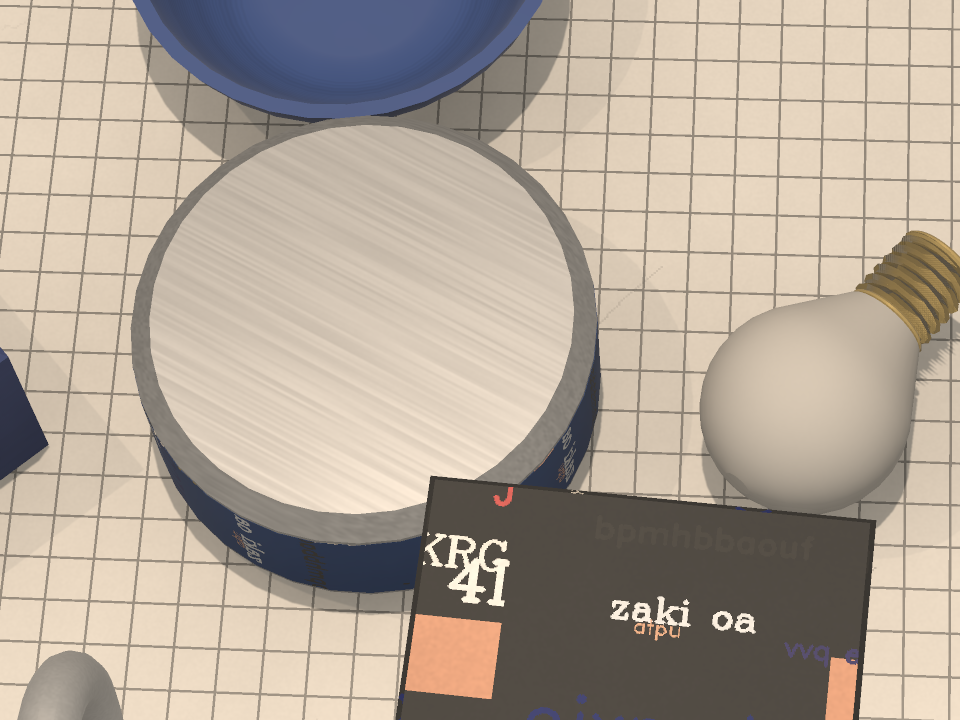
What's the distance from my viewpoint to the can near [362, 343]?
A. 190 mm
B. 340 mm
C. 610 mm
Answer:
C.
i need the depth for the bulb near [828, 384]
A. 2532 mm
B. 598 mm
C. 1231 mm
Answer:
B.
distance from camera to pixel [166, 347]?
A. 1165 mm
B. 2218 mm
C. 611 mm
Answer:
C.
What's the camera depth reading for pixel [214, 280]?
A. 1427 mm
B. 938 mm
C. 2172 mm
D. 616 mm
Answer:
D.
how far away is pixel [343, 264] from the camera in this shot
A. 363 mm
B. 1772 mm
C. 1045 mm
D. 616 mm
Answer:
D.
